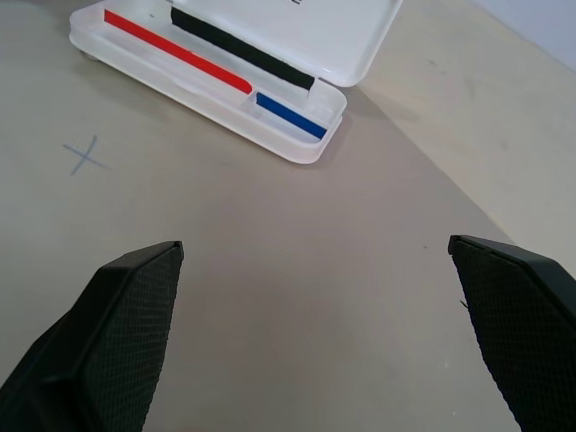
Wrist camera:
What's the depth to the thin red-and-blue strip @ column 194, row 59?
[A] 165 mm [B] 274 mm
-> B
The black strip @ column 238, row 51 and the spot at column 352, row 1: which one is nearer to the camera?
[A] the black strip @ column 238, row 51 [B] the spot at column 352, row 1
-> B
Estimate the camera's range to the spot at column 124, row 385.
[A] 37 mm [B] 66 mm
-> B
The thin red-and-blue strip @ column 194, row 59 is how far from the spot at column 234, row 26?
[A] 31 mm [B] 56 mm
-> B
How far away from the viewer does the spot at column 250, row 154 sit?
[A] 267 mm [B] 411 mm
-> A
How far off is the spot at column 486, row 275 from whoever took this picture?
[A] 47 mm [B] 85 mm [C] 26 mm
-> B
